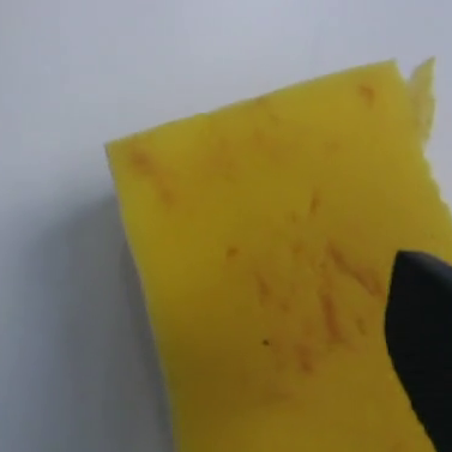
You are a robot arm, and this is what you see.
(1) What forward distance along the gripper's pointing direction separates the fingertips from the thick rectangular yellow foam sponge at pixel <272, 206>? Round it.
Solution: 2 in
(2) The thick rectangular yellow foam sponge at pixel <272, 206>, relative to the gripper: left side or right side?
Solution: right
